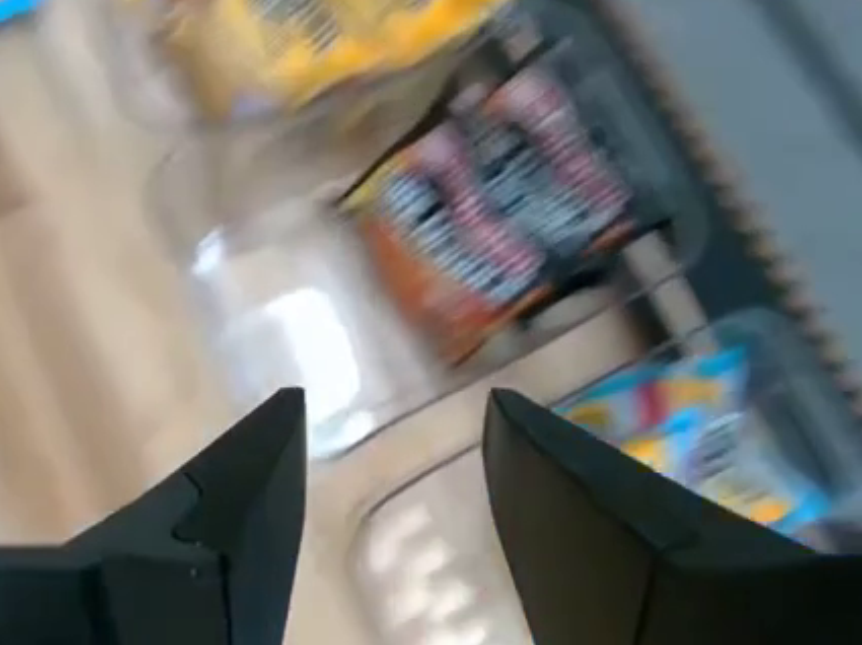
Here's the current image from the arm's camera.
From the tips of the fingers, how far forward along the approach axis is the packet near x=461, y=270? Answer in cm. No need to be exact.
25 centimetres

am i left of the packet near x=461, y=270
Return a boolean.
True

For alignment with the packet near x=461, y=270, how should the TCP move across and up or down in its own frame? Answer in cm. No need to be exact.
Right by 6 centimetres, down by 5 centimetres

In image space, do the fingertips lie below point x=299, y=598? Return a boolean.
False

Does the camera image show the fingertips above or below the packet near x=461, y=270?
Below

